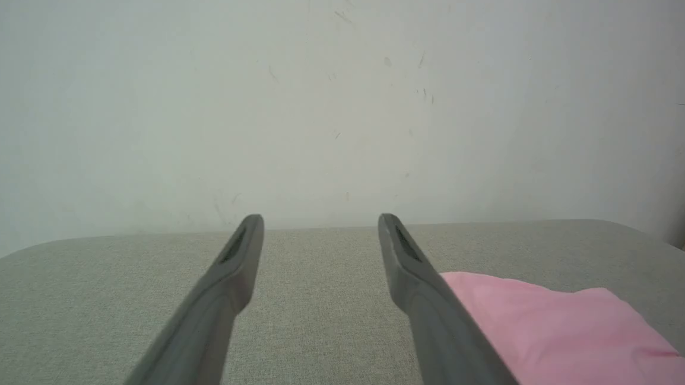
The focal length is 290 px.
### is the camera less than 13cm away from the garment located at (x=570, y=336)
no

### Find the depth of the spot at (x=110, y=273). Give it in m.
From the viewpoint of this photo, the spot at (x=110, y=273) is 0.327m away.

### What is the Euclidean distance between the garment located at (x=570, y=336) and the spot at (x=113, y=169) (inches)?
The distance separating the garment located at (x=570, y=336) and the spot at (x=113, y=169) is roughly 27.3in.

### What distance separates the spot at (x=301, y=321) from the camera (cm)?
The camera sees the spot at (x=301, y=321) at a depth of 26.9cm.

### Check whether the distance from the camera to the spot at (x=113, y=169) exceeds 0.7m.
no

